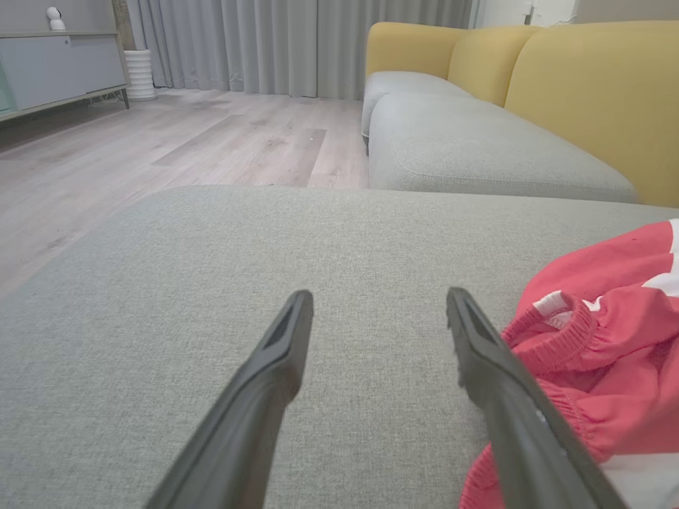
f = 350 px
- In this picture, how far from the camera is the spot at pixel (433,102)? Use feet.
- 4.2 ft
- Am I right that the spot at pixel (187,392) is closer to the camera than the spot at pixel (74,84), or not?
- Yep
- What's the as-the-crow-flies distance from the spot at pixel (74,84) to the spot at pixel (27,185)? Use feet.
- 3.7 ft
- Could you check if the spot at pixel (668,474) is closer to the camera than 1 ft?
- Yep
- At what distance from the camera does the spot at pixel (455,77) appear? Use feet.
- 7.8 ft
